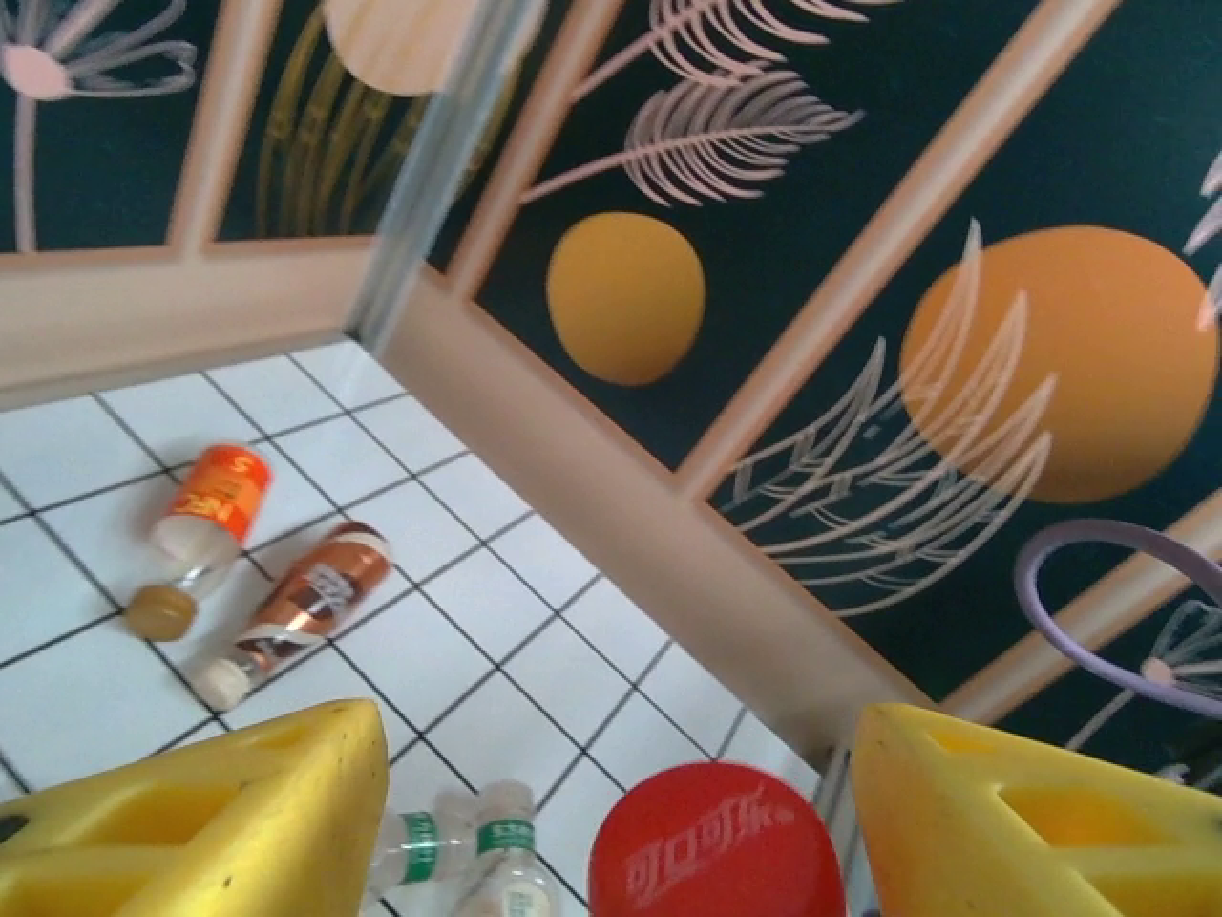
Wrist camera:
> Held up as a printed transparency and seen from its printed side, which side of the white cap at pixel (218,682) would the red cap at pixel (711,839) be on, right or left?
right
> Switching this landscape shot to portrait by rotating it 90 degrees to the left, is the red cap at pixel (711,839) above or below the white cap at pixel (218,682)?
above
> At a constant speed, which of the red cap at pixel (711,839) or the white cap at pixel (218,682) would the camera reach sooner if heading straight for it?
the red cap
